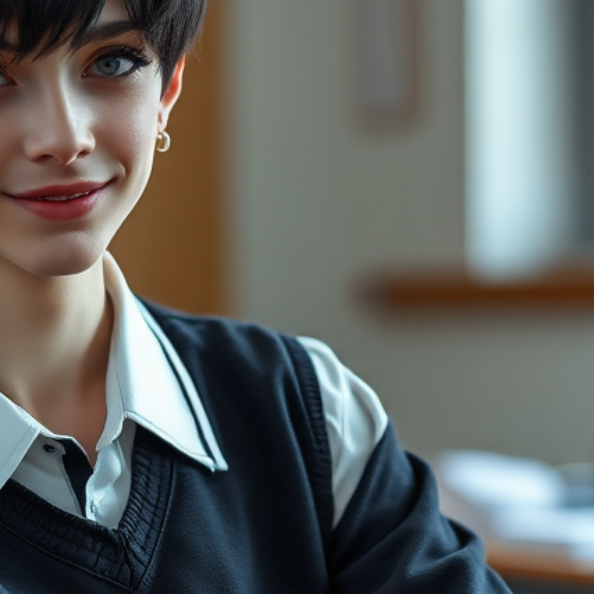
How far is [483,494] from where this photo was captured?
3.35 metres

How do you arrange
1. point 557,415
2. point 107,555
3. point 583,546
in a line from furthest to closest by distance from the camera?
point 557,415, point 583,546, point 107,555

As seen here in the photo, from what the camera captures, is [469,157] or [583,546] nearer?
[583,546]

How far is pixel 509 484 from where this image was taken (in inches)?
135

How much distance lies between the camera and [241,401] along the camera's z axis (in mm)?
1322

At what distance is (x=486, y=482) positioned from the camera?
11.2 feet

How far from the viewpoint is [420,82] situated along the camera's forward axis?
5.26 meters

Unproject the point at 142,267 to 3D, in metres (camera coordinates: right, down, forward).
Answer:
(-0.44, -0.08, 5.39)

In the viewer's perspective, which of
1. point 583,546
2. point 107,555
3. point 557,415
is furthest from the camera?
point 557,415

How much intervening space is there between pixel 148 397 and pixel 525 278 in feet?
12.1

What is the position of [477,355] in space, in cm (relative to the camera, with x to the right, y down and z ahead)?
(48, 16, 508)

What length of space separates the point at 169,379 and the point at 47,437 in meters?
0.13

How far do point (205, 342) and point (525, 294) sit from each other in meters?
3.56

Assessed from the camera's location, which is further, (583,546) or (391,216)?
(391,216)

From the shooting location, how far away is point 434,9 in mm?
5206

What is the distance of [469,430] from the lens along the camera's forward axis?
5.12 meters

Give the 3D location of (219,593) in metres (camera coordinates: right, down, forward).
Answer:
(-0.05, 0.19, 1.20)

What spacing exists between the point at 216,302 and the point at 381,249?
518 mm

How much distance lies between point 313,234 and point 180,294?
459mm

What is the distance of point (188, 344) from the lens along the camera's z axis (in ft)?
4.45

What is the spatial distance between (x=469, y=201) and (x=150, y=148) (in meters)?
3.92

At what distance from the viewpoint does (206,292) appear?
5538mm

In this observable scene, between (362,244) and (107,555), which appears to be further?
(362,244)
